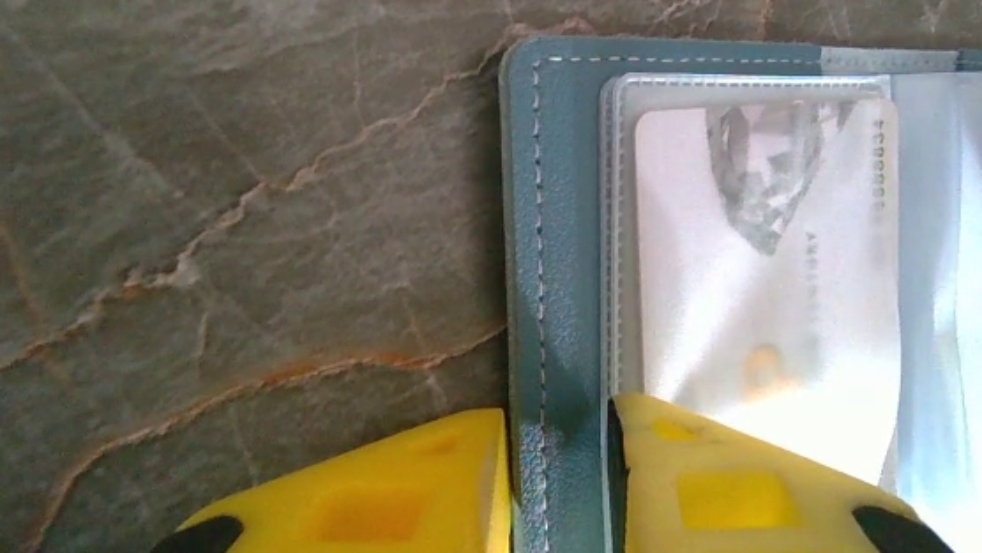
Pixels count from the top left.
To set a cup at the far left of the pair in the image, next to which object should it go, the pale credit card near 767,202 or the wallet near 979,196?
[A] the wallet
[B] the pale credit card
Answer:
[B] the pale credit card
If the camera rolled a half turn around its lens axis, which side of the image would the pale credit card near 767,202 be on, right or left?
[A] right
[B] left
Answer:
[B] left
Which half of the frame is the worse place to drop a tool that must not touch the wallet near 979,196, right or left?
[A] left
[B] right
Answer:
[B] right
